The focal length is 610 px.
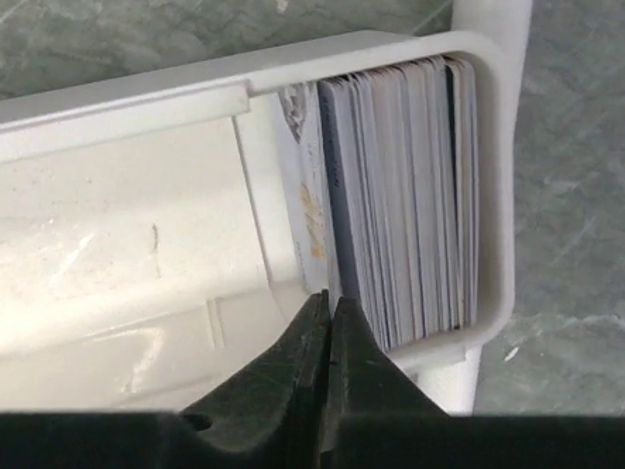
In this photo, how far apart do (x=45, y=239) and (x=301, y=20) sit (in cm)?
10.9

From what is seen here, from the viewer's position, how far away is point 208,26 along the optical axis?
7.58 inches

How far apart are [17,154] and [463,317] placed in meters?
0.131

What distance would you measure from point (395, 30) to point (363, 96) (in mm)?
66

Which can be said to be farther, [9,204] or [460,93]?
[9,204]

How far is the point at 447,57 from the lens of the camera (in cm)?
15.7

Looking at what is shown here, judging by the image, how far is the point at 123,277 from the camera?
0.215 meters

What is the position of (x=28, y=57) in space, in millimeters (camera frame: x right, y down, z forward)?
(-83, -52, 185)

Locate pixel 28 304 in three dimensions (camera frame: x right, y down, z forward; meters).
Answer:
(-0.095, 0.023, 0.212)

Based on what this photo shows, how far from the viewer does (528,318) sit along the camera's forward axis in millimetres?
278

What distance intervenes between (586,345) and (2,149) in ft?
0.877

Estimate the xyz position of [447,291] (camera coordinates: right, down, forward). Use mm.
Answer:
(42, 17, 185)

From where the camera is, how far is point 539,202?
0.825 feet

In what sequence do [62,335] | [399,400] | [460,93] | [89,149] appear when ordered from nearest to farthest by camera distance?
[399,400], [460,93], [89,149], [62,335]

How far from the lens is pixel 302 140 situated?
157 millimetres

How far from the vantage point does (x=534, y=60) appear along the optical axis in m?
0.223

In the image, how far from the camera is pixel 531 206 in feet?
0.824

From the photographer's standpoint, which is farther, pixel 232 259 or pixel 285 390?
pixel 232 259

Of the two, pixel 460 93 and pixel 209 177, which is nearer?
pixel 460 93

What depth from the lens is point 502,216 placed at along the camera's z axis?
174 mm

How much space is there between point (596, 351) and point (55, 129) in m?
0.269

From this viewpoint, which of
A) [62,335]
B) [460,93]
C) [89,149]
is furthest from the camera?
[62,335]

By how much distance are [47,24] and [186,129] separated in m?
0.049
